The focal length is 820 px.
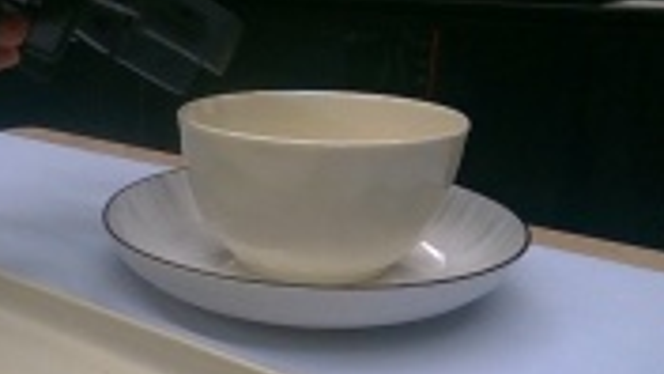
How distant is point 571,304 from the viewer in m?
0.37

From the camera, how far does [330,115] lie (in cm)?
41.3

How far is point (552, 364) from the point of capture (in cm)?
30.9

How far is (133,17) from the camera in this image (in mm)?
343

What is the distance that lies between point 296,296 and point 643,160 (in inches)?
60.63

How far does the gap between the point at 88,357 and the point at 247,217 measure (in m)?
0.08

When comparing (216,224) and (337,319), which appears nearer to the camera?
(337,319)

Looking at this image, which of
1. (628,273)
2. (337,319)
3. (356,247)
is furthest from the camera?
(628,273)

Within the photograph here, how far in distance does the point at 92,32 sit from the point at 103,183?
0.594 feet

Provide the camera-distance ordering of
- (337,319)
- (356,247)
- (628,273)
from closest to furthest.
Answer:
(337,319) < (356,247) < (628,273)

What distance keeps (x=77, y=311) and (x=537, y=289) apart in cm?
20.5

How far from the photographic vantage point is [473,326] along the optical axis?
1.104 feet

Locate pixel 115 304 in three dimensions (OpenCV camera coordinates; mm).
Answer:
(-90, 48, 329)

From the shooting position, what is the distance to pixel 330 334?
0.32 metres

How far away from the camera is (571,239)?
522 mm

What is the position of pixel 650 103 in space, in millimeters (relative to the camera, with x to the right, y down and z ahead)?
(579, -146, 1683)

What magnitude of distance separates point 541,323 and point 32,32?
241mm

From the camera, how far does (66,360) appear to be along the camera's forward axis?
270mm

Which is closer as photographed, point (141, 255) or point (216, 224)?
point (141, 255)

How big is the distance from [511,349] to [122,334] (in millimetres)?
145

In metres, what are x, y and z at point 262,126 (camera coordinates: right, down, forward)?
(-0.035, -0.029, 0.402)

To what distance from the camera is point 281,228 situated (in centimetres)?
31.9
